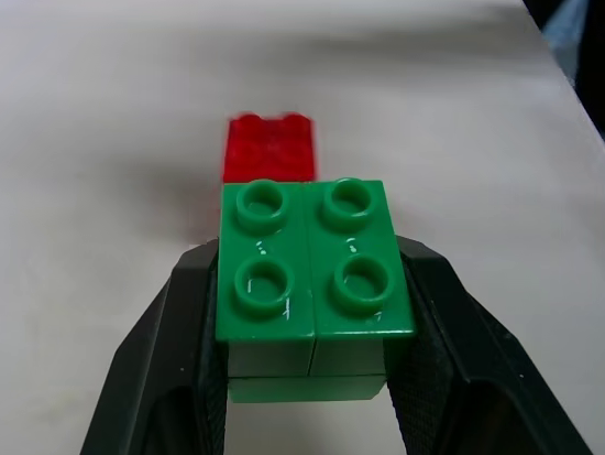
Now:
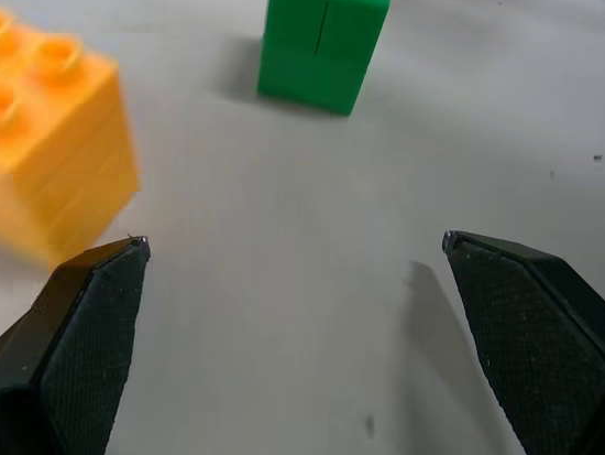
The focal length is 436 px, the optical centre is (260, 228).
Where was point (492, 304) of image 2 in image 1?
on the gripper
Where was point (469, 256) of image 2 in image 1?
on the gripper
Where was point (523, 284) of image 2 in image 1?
on the gripper
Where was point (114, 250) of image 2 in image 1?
on the gripper
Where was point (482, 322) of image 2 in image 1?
on the gripper
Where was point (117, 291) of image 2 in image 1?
on the gripper
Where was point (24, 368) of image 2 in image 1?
on the gripper
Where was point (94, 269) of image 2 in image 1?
on the gripper
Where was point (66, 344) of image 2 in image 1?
on the gripper
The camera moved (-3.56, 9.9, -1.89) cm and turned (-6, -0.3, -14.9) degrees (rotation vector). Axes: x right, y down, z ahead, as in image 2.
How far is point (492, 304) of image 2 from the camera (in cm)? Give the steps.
Same point in image 1: it moves with the camera, so can't triangulate
Depth ≈ 8.3 cm
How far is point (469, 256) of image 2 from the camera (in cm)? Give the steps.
Same point in image 1: it moves with the camera, so can't triangulate
Depth ≈ 9.0 cm
